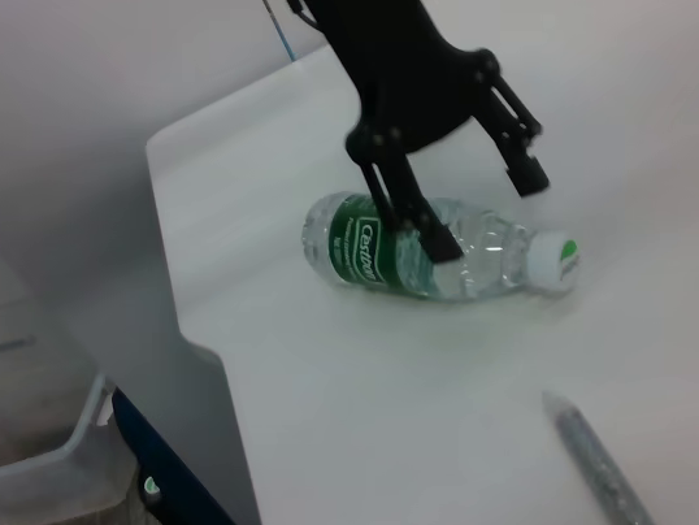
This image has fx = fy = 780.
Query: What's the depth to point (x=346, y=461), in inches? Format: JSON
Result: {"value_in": 16.5}
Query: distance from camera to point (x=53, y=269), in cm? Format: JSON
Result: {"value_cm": 94.3}
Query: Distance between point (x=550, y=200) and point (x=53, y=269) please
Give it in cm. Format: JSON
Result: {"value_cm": 64.0}
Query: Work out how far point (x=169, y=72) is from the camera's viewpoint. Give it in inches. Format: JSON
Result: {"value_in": 33.7}
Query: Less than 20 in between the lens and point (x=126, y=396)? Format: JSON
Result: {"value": false}
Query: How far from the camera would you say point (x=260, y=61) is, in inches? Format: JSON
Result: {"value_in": 34.7}
